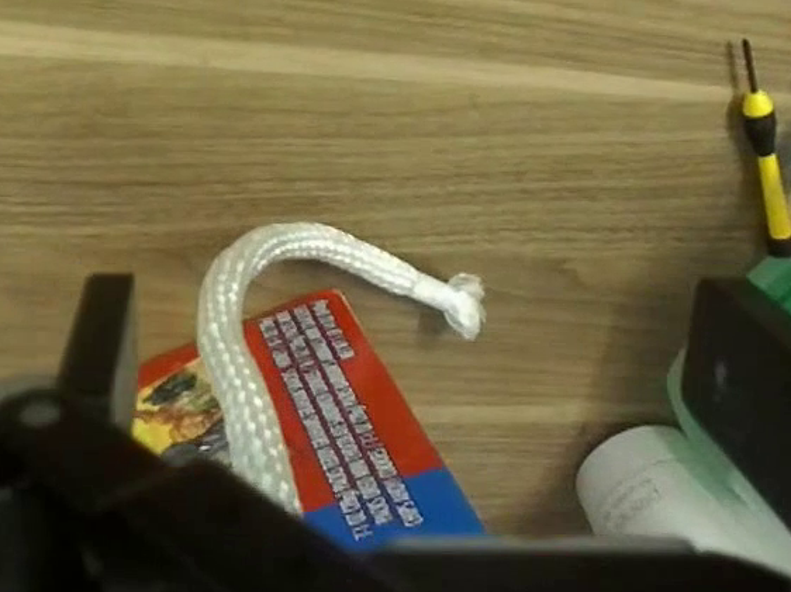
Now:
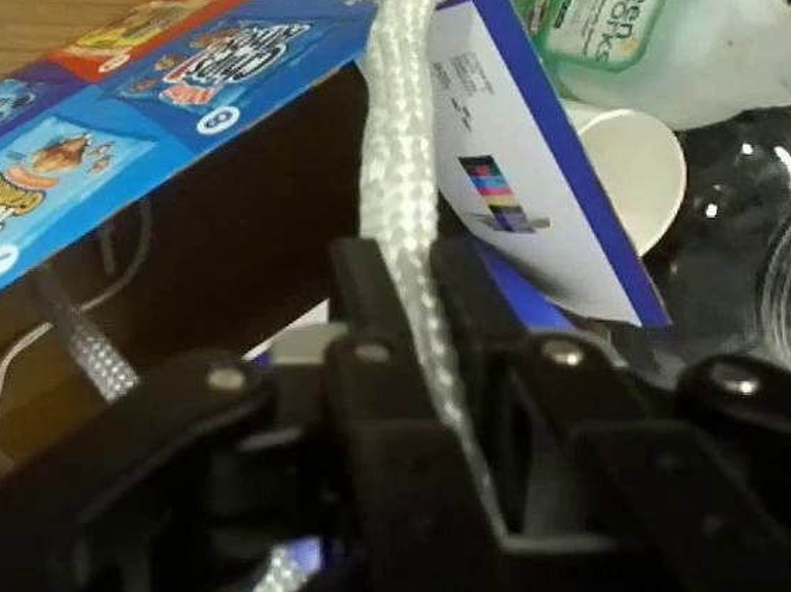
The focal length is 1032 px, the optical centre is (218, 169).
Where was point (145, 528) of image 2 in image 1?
on the gripper
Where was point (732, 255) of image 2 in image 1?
out of view
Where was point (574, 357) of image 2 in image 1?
on the gripper
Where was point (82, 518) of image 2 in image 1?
on the gripper
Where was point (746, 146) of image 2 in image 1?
out of view
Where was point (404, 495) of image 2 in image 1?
on the gripper
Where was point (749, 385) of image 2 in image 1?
on the gripper
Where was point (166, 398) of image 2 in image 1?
on the gripper
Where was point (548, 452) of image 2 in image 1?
on the gripper
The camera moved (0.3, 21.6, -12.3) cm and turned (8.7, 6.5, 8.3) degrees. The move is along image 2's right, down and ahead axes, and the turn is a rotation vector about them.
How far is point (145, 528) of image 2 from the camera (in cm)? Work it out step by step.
In image 1: it moves with the camera, so can't triangulate
Depth by eye: about 10.4 cm
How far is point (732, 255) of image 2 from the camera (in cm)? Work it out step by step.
In image 1: out of view, so can't triangulate
Depth by eye: about 55.5 cm
